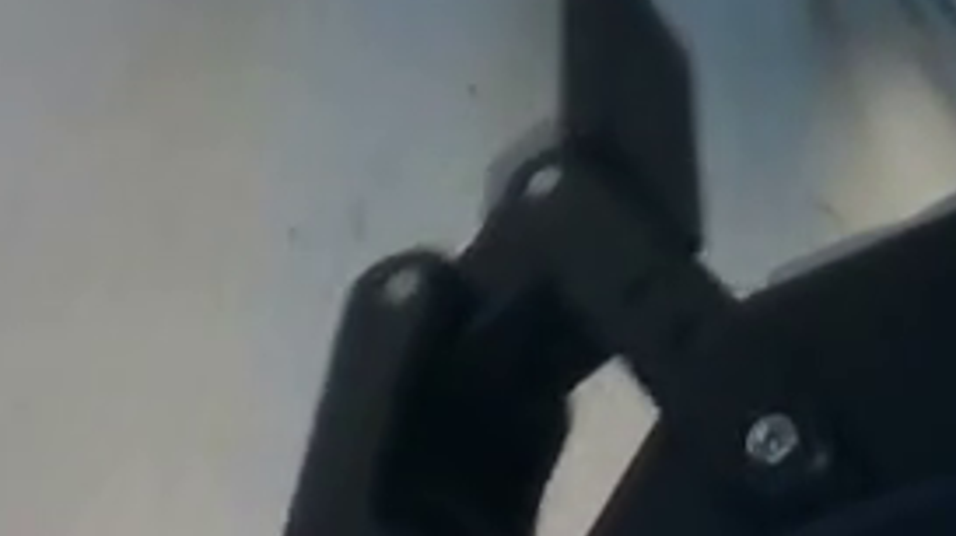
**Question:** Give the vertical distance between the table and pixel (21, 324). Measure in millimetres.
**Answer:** 0

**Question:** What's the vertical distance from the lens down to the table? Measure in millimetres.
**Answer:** 491

